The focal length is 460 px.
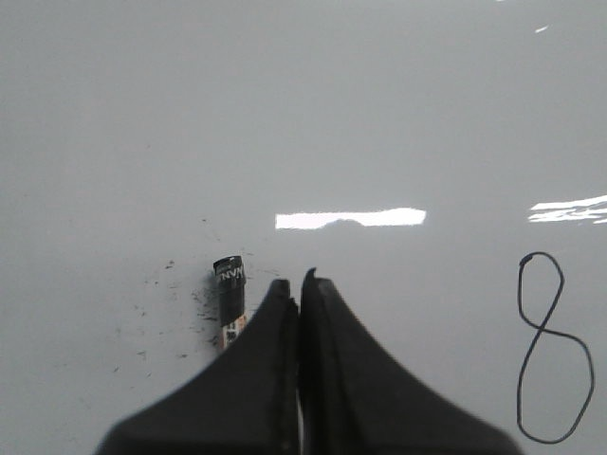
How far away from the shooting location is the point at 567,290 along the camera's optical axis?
38.7 cm

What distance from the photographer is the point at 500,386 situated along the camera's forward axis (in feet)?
1.229

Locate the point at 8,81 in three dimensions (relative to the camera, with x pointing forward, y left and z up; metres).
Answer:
(0.342, 0.216, 0.091)

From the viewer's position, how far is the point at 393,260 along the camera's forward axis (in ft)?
1.217

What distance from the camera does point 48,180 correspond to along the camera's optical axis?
34.1 centimetres

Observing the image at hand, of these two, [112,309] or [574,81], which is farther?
[574,81]

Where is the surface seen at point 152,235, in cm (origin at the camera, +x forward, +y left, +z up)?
(34.7, 11.3, -2.2)

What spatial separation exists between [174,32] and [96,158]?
113 mm

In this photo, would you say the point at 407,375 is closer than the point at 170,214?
Yes

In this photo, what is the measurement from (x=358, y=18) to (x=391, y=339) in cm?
25.9

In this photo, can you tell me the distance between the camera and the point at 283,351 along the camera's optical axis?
0.083 metres

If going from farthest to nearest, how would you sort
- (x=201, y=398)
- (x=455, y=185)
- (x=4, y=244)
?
(x=455, y=185), (x=4, y=244), (x=201, y=398)

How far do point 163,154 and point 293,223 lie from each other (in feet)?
0.365

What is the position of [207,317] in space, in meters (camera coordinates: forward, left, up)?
(0.347, 0.072, -0.082)

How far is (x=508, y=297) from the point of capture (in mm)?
381

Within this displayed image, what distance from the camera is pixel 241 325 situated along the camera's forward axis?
0.327 m

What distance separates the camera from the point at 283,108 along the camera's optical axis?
36.7cm

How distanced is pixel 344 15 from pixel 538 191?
0.216 m

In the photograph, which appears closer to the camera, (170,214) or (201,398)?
(201,398)

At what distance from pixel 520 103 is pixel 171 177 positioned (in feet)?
0.958

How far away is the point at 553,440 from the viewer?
0.376 m

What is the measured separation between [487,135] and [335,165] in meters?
0.131

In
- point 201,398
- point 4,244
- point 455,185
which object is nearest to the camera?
point 201,398
